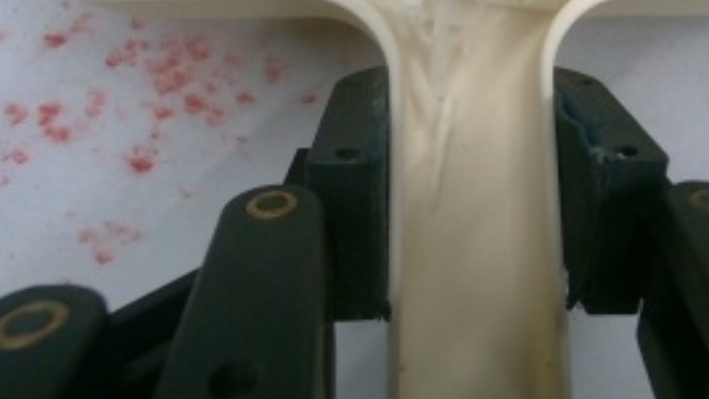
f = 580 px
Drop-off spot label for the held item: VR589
> depth of the point at [572, 120]
In inches, please.
3.1
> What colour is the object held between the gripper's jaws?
The object held between the jaws is cream.
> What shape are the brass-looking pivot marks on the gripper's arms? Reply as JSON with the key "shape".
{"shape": "ring"}
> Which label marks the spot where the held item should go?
VR589
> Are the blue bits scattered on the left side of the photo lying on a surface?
Yes, but they're red, not blue.
